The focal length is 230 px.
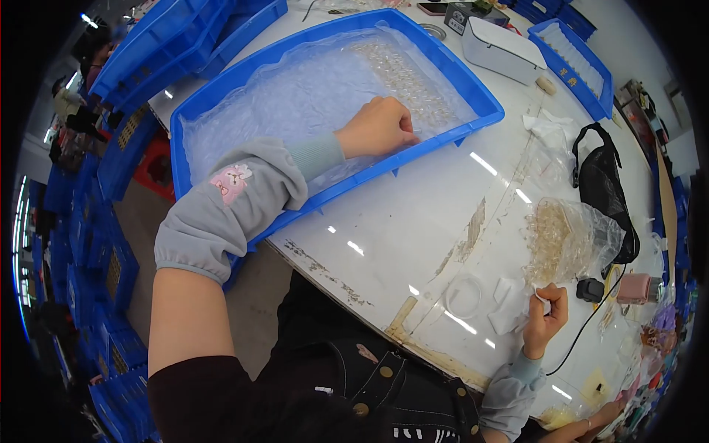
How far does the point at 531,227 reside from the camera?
324 millimetres

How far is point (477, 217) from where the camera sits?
13.13 inches

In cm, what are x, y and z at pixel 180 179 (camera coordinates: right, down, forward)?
(-31.8, -8.6, 30.0)

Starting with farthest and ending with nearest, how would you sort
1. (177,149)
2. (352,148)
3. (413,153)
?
(177,149) → (413,153) → (352,148)

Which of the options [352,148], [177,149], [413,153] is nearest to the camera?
[352,148]

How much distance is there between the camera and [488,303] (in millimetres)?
317

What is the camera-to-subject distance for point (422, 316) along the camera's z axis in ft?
1.054

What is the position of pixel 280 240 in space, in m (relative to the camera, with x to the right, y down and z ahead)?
(-0.127, 0.020, 0.347)

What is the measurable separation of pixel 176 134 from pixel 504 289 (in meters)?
0.677

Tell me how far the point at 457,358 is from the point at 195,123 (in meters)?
0.700

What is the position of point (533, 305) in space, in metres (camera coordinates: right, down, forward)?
(0.257, 0.114, 0.249)

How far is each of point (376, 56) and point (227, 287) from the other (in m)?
1.140

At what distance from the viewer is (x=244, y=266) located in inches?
39.78

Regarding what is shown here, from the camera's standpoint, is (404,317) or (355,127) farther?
(404,317)

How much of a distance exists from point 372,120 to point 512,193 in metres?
0.277

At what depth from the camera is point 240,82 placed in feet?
1.185

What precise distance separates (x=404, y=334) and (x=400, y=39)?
0.560m

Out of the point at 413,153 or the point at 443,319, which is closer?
the point at 413,153

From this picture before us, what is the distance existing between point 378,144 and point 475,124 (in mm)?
160

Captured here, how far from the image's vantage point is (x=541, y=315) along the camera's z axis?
22.9 centimetres

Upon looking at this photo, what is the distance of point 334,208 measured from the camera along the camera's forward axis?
13.67 inches

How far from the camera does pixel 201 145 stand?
361 mm

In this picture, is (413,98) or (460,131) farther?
(413,98)
